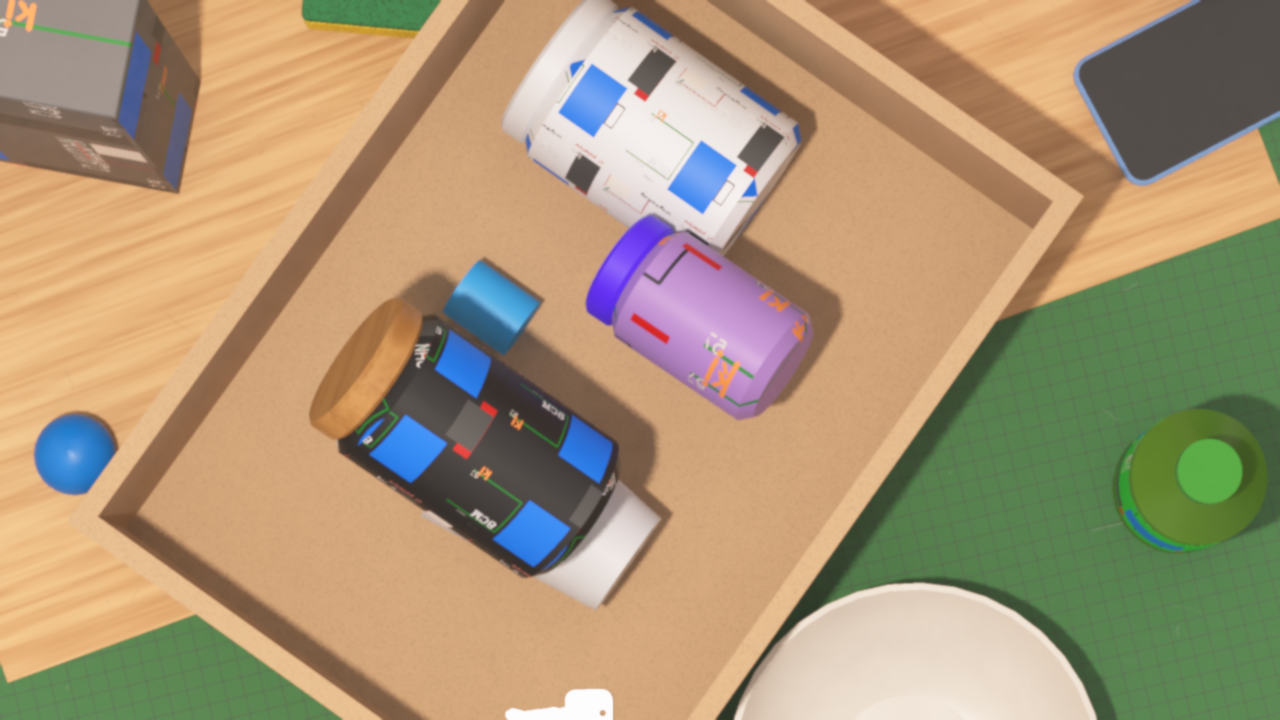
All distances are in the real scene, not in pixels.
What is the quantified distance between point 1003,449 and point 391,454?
337 millimetres

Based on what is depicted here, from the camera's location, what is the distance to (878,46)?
2349 mm

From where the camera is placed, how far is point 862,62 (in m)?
2.228

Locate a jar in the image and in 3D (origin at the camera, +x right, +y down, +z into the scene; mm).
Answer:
(700, 317), at (28, -20, 2218)

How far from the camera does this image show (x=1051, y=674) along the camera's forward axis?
89.91 inches

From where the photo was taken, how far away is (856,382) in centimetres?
233.2

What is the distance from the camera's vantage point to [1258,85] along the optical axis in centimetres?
233.9

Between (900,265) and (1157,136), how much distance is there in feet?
0.466

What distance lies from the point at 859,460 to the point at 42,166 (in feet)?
1.403

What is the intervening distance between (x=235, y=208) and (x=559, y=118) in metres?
0.186

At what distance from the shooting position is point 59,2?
2074mm

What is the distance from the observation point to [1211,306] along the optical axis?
7.671ft

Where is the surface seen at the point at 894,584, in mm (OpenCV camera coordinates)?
(125, 110, 2327)

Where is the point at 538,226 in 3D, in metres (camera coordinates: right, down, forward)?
(-0.050, -0.066, 2.339)

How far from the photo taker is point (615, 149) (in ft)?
7.409
